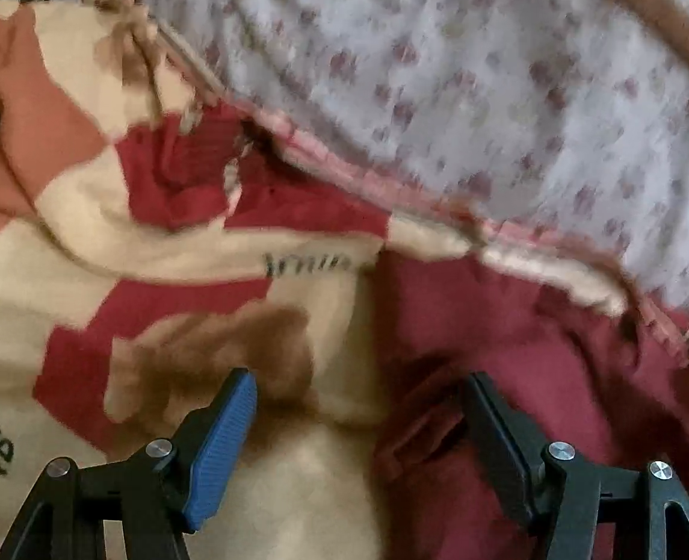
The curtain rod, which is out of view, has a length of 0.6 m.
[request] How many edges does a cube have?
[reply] Twelve
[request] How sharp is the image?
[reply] Somewhat soft and blurry
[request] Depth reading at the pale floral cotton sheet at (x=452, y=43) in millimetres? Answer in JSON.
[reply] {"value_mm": 288}
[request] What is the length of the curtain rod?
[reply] 0.6 m
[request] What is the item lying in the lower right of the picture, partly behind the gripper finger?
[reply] A piece of maroon fabric
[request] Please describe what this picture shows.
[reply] A robotic gripper with two fingers is positioned over a crumpled maroon cloth lying on a patterned cream, red and brown blanket, with a pale floral fabric behind.
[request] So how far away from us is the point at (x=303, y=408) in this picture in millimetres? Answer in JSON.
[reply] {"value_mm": 153}
